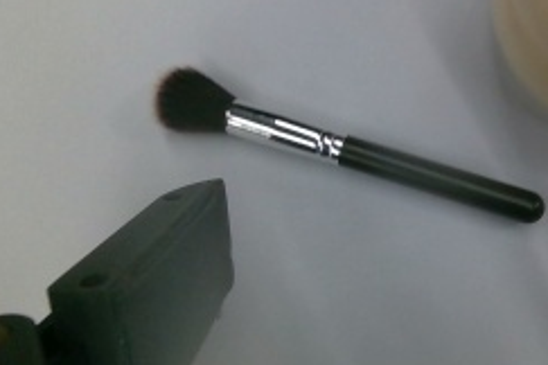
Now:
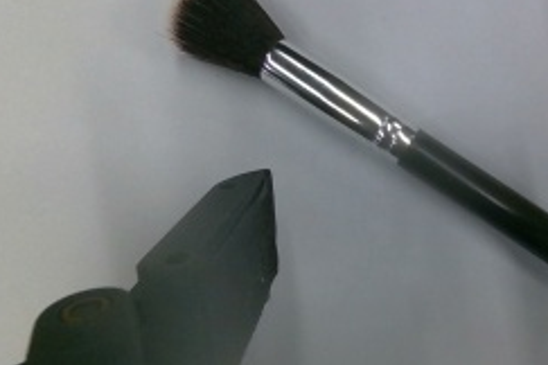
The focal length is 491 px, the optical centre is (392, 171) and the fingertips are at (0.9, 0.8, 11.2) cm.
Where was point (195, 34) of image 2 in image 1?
[171, 113]
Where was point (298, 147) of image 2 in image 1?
[266, 174]
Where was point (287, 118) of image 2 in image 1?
[254, 156]
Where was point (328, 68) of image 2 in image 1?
[274, 111]
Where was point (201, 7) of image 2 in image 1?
[171, 93]
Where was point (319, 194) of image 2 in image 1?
[290, 206]
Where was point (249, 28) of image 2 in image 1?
[208, 98]
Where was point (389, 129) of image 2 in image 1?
[325, 140]
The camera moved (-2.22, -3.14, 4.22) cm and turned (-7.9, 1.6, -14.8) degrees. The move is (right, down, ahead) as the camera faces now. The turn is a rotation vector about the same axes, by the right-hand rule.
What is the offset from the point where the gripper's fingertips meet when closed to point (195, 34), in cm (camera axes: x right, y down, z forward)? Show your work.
Same point in image 1: (171, 113)
Lens distortion: small
Corrected for the turn = (171, 113) rotated by (7.9, -1.6, 14.8) degrees = (179, -17)
Shift in y = -17 - 34 = -51 px
Pixels from centre = -17 - 171 = -188 px
Depth = (focal length · move down - pixels from centre · move ahead) / shift = (491 · (-3.14) - (-188) · 4.22) / (-51) = (-1541.74 - (-793.36)) / (-51) = -748.38 / (-51) = 14.7 cm
Right of the camera = (x - centre x) · depth / focal length = (195 - 392) · 14.7 / 491 = -5.9 cm
Down from the camera = (y - centre y) · depth / focal length = (34 - 171) · 14.7 / 491 = -4.1 cm
Offset = (right, down, depth) - fingertips = (-5.9, -4.1, 14.7) - (0.9, 0.8, 11.2) = (-6.8, -4.9, 3.5) cm
Between the fingers? no
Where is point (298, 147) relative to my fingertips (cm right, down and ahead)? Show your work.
Same point in image 1: (266, 174)
Lens distortion: small
Corrected for the turn = (266, 174) rotated by (7.9, -1.6, 14.8) degrees = (262, 71)
Shift in y = 71 - 147 = -76 px
Pixels from centre = 71 - 171 = -100 px
Depth = (focal length · move down - pixels from centre · move ahead) / shift = (491 · (-3.14) - (-100) · 4.22) / (-76) = (-1541.74 - (-422)) / (-76) = -1119.74 / (-76) = 14.7 cm
Right of the camera = (x - centre x) · depth / focal length = (298 - 392) · 14.7 / 491 = -2.8 cm
Down from the camera = (y - centre y) · depth / focal length = (147 - 171) · 14.7 / 491 = -0.7 cm
Offset = (right, down, depth) - fingertips = (-2.8, -0.7, 14.7) - (0.9, 0.8, 11.2) = (-3.7, -1.5, 3.5) cm
Between the fingers? no
